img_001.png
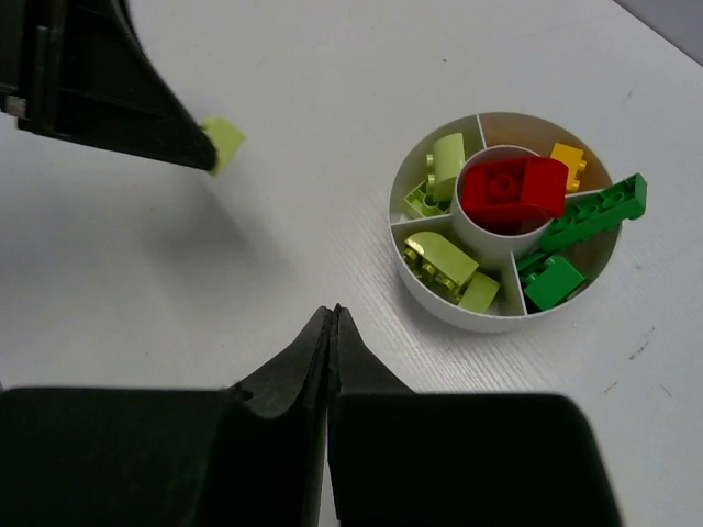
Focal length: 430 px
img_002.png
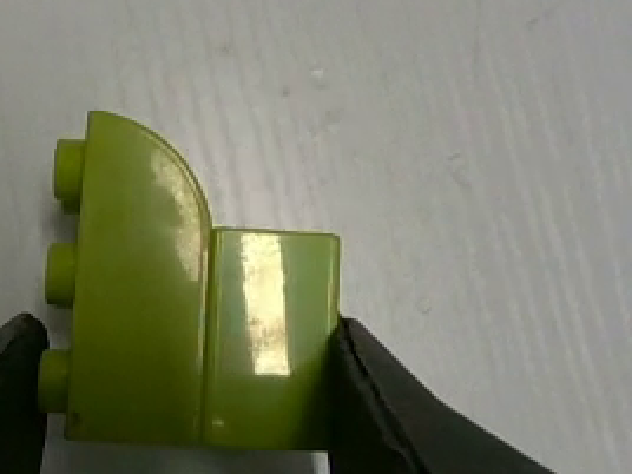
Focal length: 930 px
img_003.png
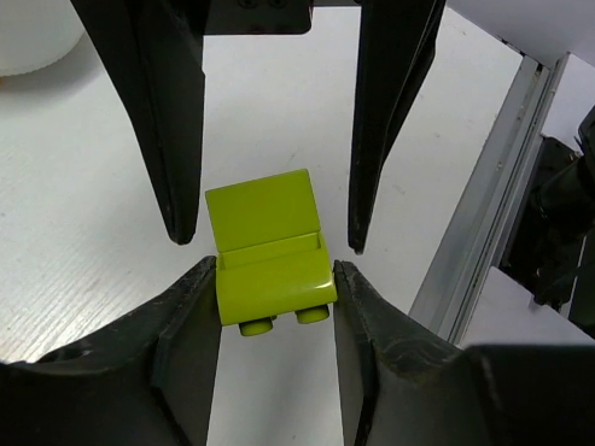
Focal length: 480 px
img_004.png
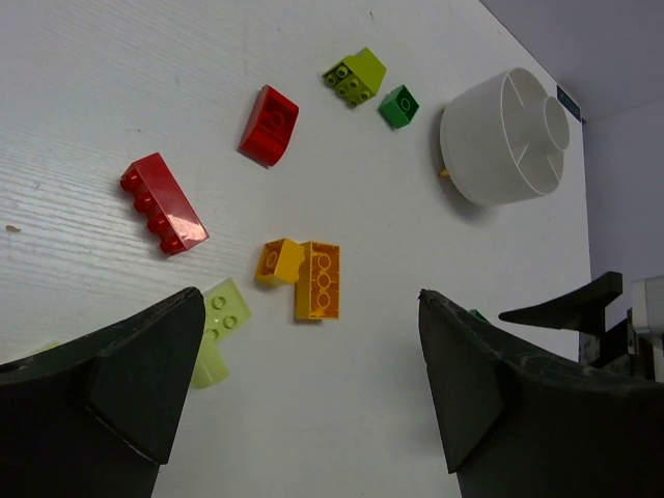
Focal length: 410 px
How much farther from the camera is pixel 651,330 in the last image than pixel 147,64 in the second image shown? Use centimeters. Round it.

10 centimeters

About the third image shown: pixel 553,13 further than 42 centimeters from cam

Yes

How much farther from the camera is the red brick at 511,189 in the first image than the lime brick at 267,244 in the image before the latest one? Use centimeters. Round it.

11 centimeters

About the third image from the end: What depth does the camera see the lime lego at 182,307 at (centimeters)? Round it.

Approx. 13 centimeters

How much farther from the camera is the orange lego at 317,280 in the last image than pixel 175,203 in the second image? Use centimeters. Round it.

20 centimeters

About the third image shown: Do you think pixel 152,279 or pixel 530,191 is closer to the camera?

Pixel 152,279

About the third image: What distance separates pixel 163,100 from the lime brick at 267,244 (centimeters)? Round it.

Approx. 5 centimeters

